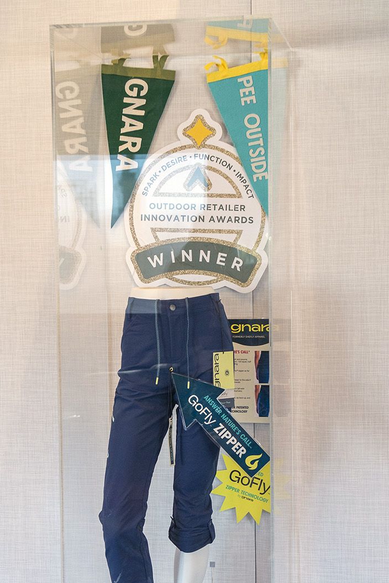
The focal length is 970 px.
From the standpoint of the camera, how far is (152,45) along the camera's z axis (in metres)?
2.50

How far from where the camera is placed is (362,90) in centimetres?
284

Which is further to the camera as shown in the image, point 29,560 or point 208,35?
point 29,560

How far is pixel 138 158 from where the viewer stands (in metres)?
2.51

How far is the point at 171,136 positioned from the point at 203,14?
59cm

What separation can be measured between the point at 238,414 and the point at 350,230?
0.71m

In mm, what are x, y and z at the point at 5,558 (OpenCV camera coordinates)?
(-588, 831, 2968)

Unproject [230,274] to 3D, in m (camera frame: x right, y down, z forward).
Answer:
(0.09, -0.04, 2.45)

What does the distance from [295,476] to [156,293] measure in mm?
778

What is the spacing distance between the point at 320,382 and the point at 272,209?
2.16 ft

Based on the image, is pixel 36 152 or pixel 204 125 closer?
pixel 204 125

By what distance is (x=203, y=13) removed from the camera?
2.90 meters

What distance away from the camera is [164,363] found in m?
2.45

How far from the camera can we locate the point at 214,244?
2.45m

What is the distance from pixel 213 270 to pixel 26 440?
916 millimetres

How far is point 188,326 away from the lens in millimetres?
2441

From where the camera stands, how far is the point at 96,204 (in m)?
2.53

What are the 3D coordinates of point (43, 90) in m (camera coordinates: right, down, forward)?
(-0.45, -0.60, 2.96)

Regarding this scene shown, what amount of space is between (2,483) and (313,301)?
111cm

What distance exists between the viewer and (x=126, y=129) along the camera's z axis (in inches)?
99.8
